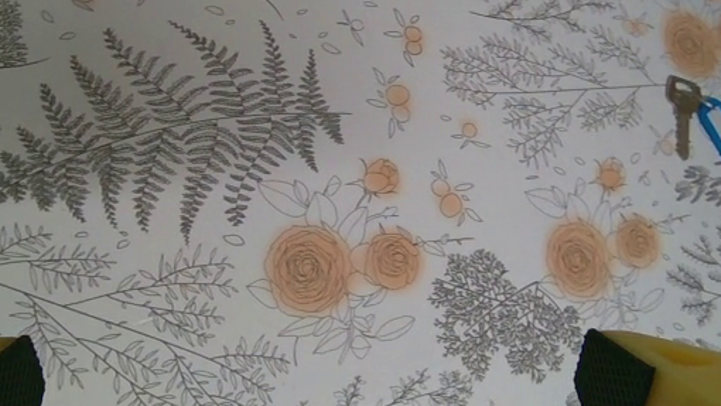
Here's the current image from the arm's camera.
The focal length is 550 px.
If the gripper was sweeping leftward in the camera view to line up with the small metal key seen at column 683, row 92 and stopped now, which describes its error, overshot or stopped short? overshot
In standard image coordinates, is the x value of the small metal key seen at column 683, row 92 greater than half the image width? yes
